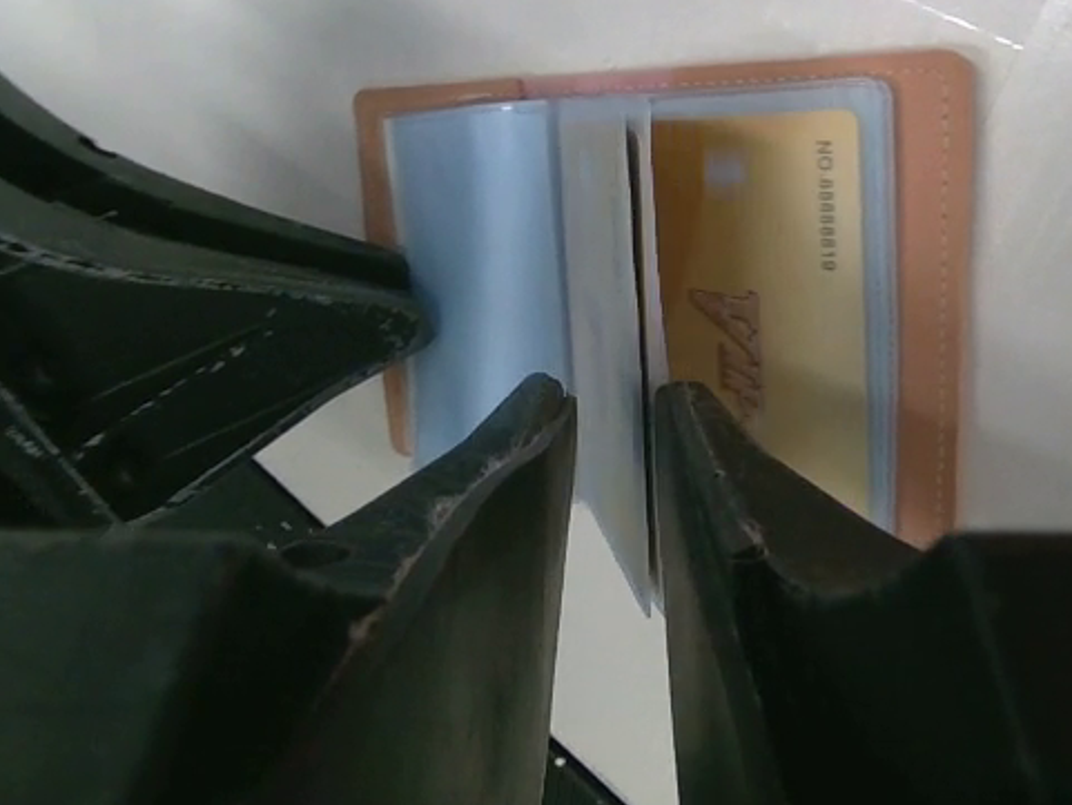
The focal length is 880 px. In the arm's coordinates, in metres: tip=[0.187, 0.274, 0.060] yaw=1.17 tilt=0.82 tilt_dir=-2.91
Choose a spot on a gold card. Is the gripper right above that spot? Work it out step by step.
Gold card: at (778, 313)
Spot straight below the gripper: (722, 332)
Offset right in the image ≈ 0.013 m
Offset up in the image ≈ 0.006 m
Image right, in the arm's axes = (cos(yaw), sin(yaw)) = (cos(1.17), sin(1.17)) = (0.390, 0.921)
Image up, in the arm's axes = (-sin(yaw), cos(yaw)) = (-0.921, 0.390)
Move = offset right × image right + offset up × image up = 0.013 × (0.390, 0.921) + 0.006 × (-0.921, 0.390) = (0.000, 0.014) m
Target = tip + move = (0.187, 0.274) + (0.000, 0.014) = (0.187, 0.288) m
Distance to move = √(0.000² + 0.014²) = 0.014 m
Lined up (within 0.02 m)? 0.014 < 0.02, so yes
